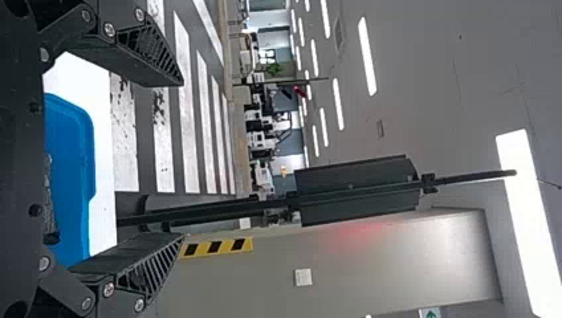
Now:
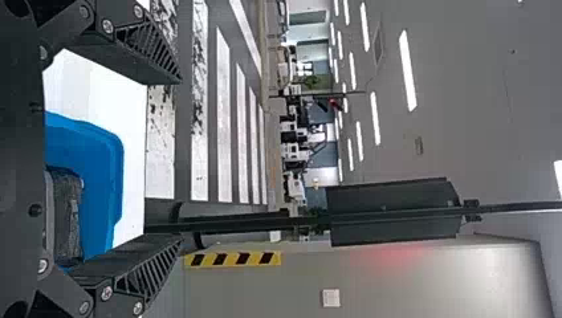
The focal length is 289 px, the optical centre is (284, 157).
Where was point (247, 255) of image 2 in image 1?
[218, 242]
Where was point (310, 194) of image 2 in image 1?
[278, 182]
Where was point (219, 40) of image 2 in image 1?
[177, 26]
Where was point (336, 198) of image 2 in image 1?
[305, 179]
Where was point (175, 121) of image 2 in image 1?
[135, 110]
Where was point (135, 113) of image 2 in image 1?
[100, 92]
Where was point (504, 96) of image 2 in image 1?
[453, 78]
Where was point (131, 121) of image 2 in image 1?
[96, 100]
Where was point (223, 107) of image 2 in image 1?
[185, 97]
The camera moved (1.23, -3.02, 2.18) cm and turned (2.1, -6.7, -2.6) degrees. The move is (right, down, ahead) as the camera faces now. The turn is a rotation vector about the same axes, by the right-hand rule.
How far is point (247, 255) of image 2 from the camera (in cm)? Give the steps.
Same point in image 1: (218, 242)
Lens distortion: small
Corrected for the turn = (218, 242) rotated by (-2.1, 6.7, 2.6) degrees = (248, 249)
Disparity in y = 249 - 255 = -6 px, too small to triangulate
Estimated depth ≈ 236.9 cm
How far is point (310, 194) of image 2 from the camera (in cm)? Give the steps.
Same point in image 1: (278, 182)
Lens distortion: small
Corrected for the turn = (278, 182) rotated by (-2.1, 6.7, 2.6) degrees = (311, 193)
Disparity in x = 311 - 310 = 1 px, too small to triangulate
Estimated depth ≈ 616.1 cm
